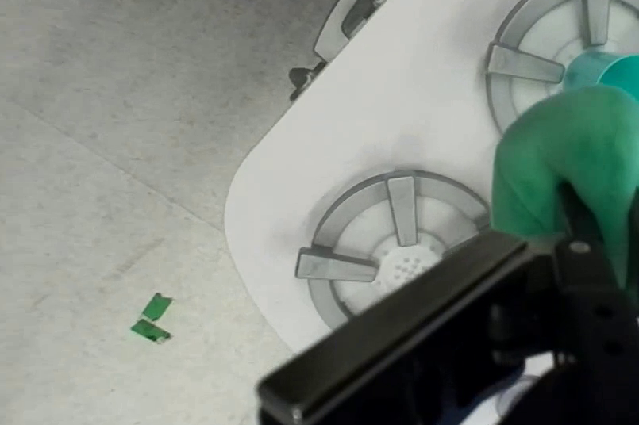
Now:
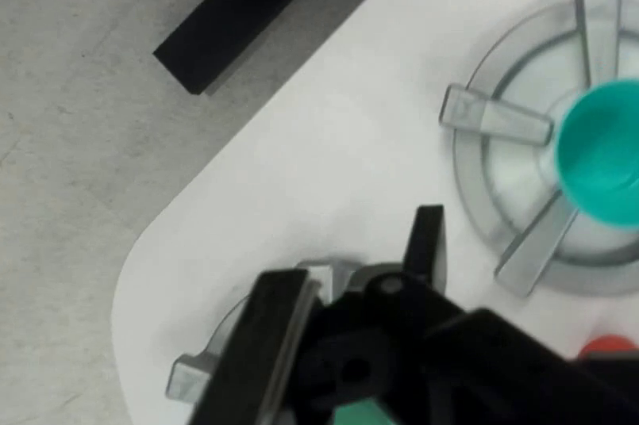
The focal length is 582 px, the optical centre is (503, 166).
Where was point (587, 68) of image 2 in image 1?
[585, 28]
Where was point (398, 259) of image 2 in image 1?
[448, 167]
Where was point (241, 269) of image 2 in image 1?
[327, 183]
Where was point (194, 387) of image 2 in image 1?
[320, 269]
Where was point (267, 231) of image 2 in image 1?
[347, 155]
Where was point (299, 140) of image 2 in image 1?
[368, 86]
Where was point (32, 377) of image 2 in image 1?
out of view
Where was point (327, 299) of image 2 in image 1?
[409, 201]
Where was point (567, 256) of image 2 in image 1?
hidden
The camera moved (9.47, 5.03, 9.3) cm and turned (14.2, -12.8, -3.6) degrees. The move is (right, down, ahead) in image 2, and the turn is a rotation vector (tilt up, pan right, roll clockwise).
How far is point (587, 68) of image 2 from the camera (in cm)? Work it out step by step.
Same point in image 1: (585, 28)
Lens distortion: small
Corrected for the turn = (585, 28) rotated by (-14.2, 12.8, 3.6) degrees = (725, 181)
Disparity in x = 725 - 587 = 138 px
Pixels from centre = 725 - 503 = 222 px
Depth = (focal length * move right - pixels from centre * move ahead) / disparity = (582 * 9.47 - 222 * 9.3) / 138 = (5511.54 - 2064.6) / 138 = 3446.94 / 138 = 25.0 cm
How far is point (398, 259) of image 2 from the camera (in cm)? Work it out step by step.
Same point in image 1: (448, 167)
Lens distortion: small
Corrected for the turn = (448, 167) rotated by (-14.2, 12.8, 3.6) degrees = (575, 316)
Disparity in x = 575 - 398 = 177 px
Pixels from centre = 575 - 503 = 72 px
Depth = (focal length * move right - pixels from centre * move ahead) / disparity = (582 * 9.47 - 72 * 9.3) / 177 = (5511.54 - 669.6) / 177 = 4841.94 / 177 = 27.4 cm
